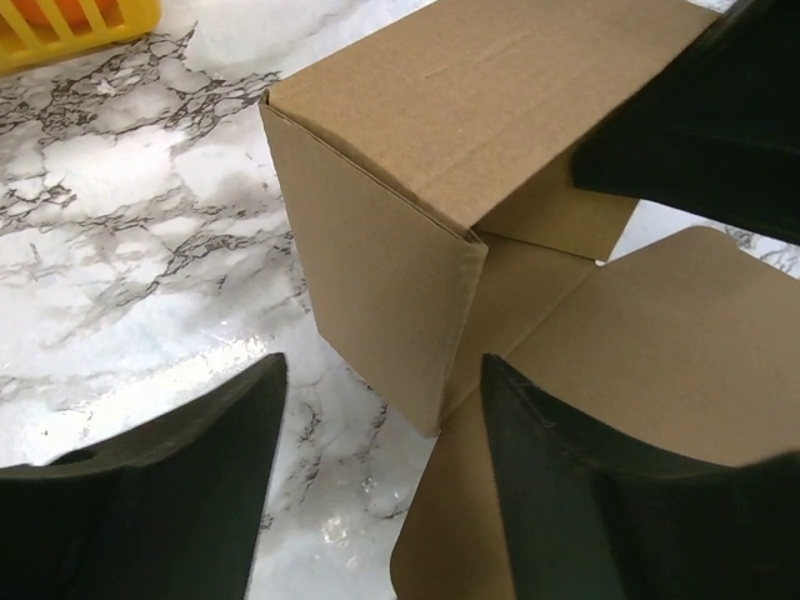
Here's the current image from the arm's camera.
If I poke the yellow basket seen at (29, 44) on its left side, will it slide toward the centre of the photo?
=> yes
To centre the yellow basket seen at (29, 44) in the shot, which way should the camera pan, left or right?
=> left
